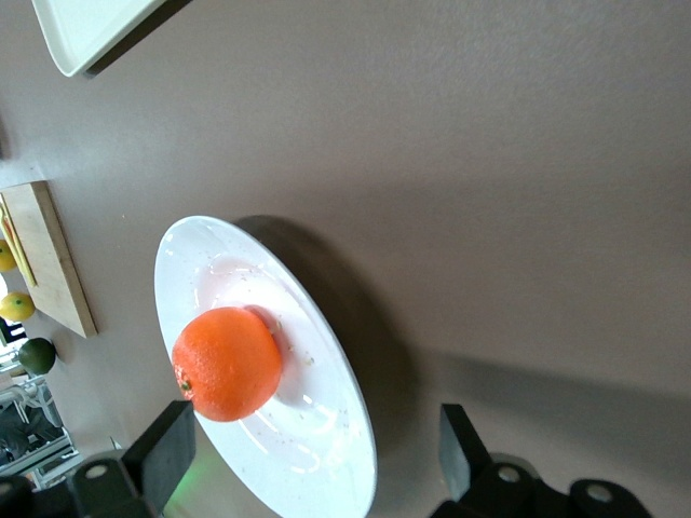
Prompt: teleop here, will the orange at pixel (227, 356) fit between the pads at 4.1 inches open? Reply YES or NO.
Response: YES

